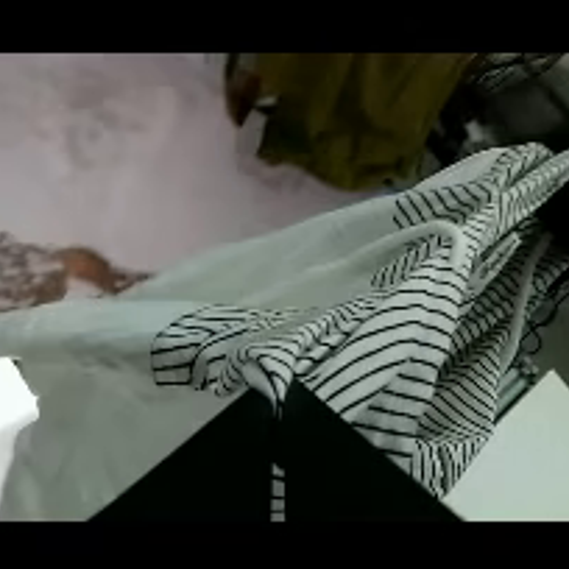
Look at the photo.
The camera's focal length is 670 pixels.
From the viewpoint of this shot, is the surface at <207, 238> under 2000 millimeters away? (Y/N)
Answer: Y
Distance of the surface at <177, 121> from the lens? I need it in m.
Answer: 1.072 meters
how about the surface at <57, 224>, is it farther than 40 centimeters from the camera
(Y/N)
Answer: Y
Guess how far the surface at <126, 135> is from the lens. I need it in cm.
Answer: 100.0 centimeters
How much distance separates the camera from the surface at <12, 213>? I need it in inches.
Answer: 32.4 inches
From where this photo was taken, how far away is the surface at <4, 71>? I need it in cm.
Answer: 95.8 centimeters
